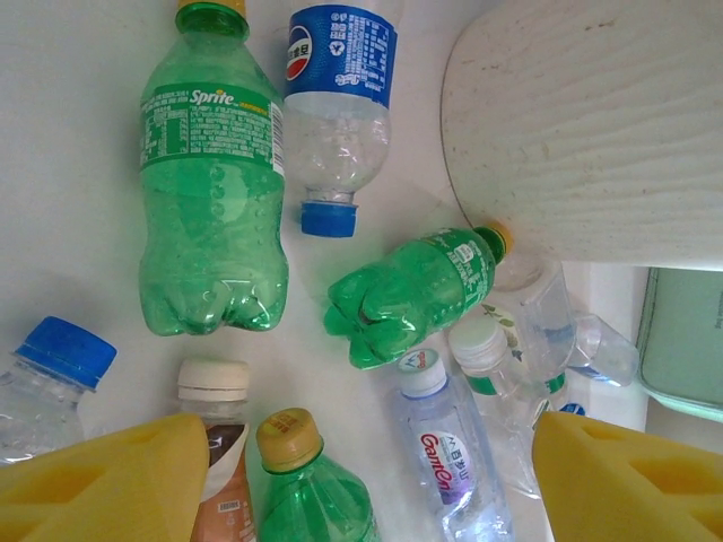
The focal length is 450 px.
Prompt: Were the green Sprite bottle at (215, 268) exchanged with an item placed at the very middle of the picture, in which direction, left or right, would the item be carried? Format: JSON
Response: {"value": "left"}

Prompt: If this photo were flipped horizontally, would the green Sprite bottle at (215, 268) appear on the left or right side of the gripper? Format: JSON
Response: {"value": "right"}

